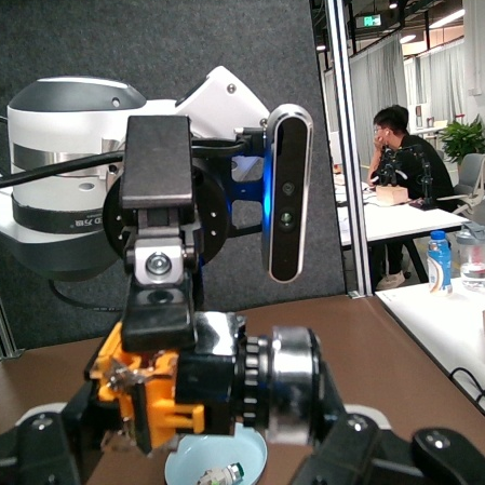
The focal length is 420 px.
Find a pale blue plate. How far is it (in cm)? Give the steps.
Location: (201, 453)
Edge pixels: (171, 454), (266, 454)
Apparent size = 266 - 171 = 95 px
Actual size ≈ 17.7 cm
Distance from the camera = focal length × actual size / apparent size = 420 × 17.7 / 95 = 78.3 cm
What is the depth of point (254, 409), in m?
0.12
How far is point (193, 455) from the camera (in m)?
0.76
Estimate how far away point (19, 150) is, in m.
0.26
